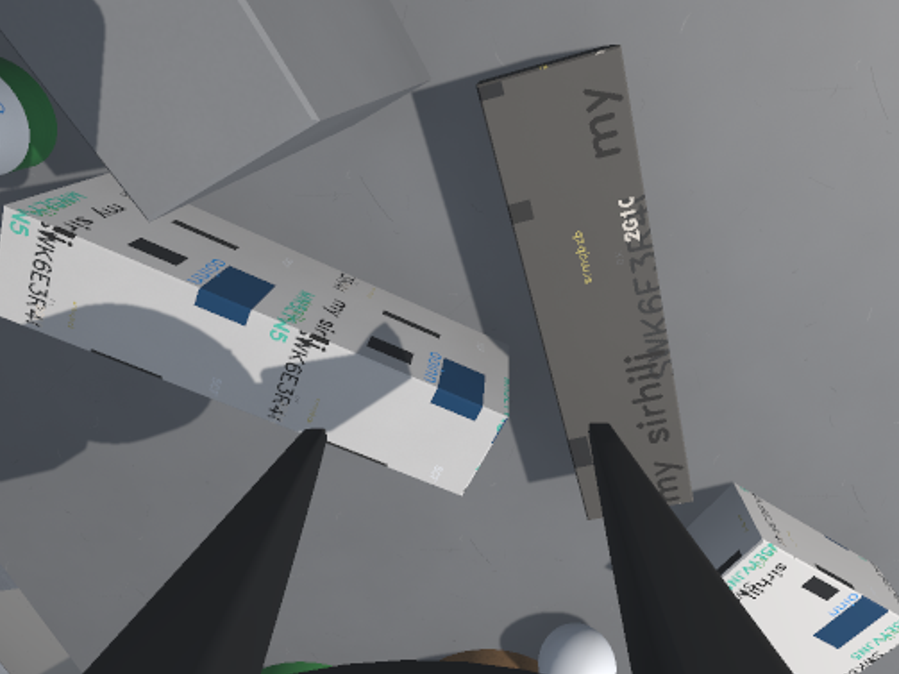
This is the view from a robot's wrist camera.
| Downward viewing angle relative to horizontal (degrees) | 63 |
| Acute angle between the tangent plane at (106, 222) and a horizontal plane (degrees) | 90 |
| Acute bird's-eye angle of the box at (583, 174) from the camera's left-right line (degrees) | 73 |
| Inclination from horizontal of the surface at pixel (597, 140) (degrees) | 0 |
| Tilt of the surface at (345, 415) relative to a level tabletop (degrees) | 0 |
